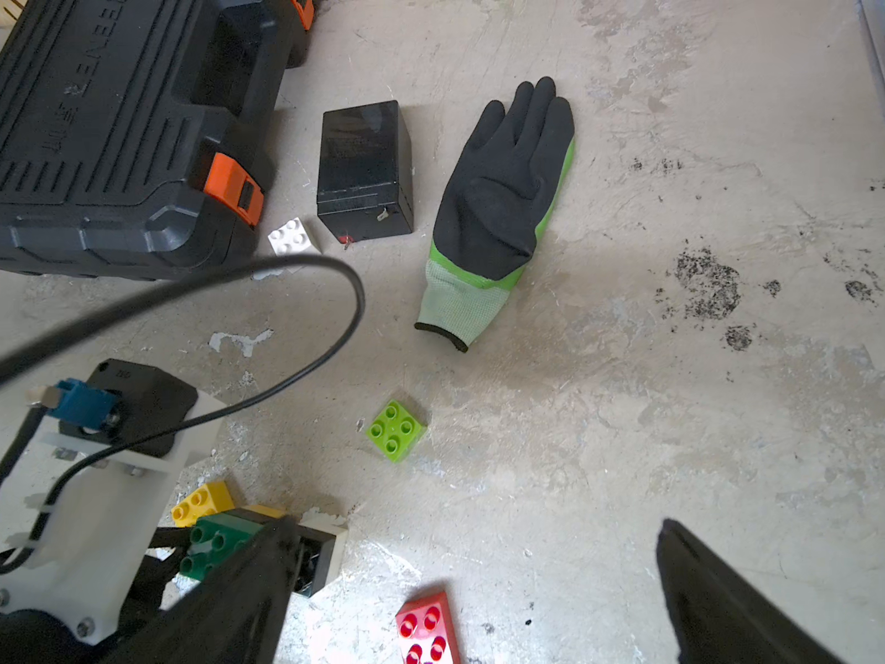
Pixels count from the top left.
Of the two sideways gaps around the white brick seen at (291,237), is the gap to the left border the smaller one? Answer in JSON. -> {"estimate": "yes"}
Which way must the camera pan, right or left, for the white brick seen at (291,237) to arrive at the middle of the frame? Answer in JSON. -> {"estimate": "left"}
